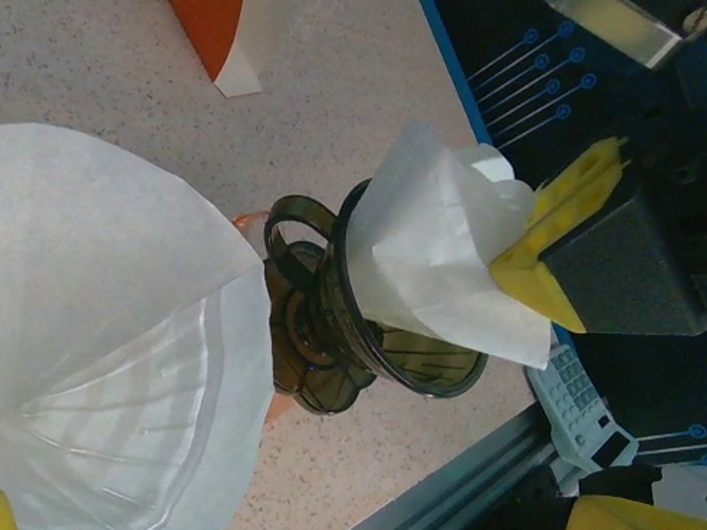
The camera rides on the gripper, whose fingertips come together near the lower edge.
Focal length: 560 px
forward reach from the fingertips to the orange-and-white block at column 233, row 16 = 397 mm
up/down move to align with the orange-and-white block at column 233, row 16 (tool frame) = Up 85 mm
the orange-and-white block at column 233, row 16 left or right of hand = Left
